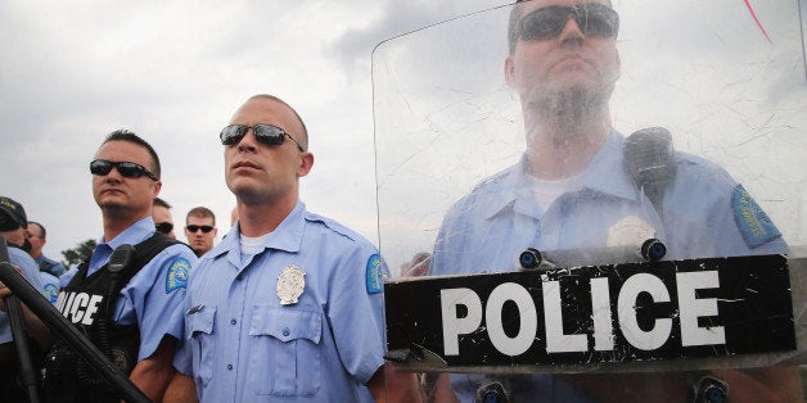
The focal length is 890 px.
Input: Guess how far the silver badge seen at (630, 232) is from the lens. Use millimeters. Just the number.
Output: 1207
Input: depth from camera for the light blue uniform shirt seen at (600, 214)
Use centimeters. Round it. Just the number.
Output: 123
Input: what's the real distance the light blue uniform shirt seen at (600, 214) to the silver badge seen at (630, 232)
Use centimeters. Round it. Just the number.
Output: 5
